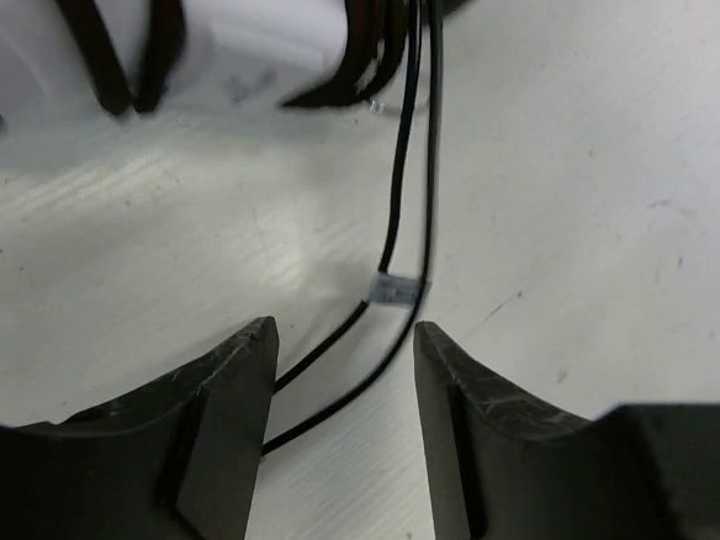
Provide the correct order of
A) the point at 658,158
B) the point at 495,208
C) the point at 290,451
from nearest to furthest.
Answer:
the point at 290,451, the point at 495,208, the point at 658,158

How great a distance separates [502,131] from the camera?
0.190 meters

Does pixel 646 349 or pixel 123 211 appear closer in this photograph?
pixel 123 211

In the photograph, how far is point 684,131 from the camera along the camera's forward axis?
9.65 inches

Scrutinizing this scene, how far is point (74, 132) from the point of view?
124mm

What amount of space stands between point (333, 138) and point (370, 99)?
0.018 metres

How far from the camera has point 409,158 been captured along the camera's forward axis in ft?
0.562

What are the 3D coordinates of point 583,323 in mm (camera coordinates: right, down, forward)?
(103, 25, 221)

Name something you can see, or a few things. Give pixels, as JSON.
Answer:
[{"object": "small clear clip", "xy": [395, 287]}, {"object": "thin black cord", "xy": [401, 174]}, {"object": "white ear cup", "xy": [253, 38]}]

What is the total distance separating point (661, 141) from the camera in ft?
0.776

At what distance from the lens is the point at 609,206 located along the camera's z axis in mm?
223

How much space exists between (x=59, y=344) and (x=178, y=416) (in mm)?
71

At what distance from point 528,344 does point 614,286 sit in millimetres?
60

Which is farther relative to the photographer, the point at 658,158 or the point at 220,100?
the point at 658,158

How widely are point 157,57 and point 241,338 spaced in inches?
2.75

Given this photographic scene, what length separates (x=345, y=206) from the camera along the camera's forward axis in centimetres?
16.2

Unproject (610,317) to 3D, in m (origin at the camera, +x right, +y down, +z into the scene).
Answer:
(0.120, 0.023, 0.230)

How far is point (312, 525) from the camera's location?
6.52 inches
